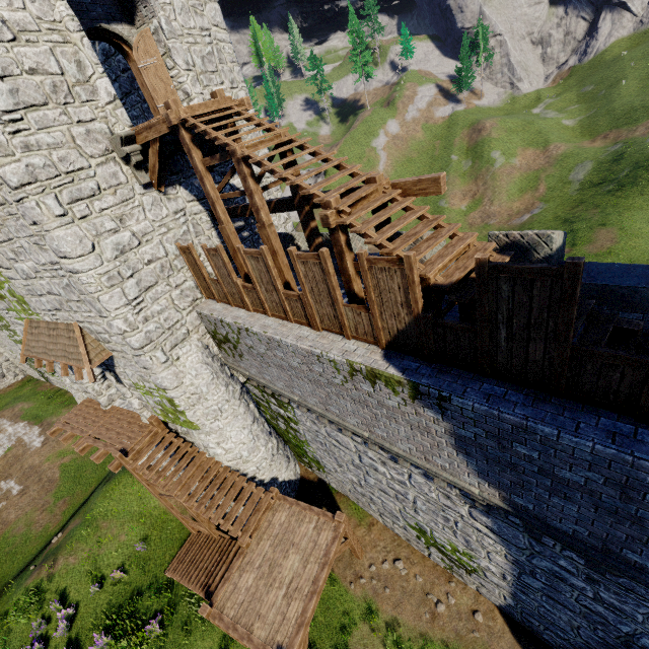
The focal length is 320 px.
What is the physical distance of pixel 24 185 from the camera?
7688 mm

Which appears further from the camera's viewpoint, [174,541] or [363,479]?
[174,541]

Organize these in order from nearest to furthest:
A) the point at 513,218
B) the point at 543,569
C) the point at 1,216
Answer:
1. the point at 543,569
2. the point at 1,216
3. the point at 513,218

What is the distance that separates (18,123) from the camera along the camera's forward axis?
7.49 metres

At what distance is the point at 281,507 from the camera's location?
12219 mm

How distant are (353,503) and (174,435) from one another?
319 inches

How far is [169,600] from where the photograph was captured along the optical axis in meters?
13.7

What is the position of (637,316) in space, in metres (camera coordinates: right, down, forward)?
(6.26, -0.15, 6.49)

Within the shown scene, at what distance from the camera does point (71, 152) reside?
8375mm

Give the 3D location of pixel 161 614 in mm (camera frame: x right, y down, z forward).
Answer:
(-6693, 11905, 13344)

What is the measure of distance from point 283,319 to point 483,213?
49.9m

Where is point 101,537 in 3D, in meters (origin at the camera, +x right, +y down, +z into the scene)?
(-10.93, 10.48, 15.93)

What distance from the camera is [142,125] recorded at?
885 centimetres

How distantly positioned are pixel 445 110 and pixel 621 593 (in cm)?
7499

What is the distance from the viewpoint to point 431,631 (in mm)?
10688

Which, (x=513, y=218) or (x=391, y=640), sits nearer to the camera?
(x=391, y=640)

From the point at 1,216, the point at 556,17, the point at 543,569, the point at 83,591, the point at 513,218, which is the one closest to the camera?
the point at 543,569

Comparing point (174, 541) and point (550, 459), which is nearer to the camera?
point (550, 459)

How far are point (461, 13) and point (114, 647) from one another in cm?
9546

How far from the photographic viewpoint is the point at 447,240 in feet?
160

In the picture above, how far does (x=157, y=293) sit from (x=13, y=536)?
65.6 feet

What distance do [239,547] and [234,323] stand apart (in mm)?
8179

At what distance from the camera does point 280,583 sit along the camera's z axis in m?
10.2
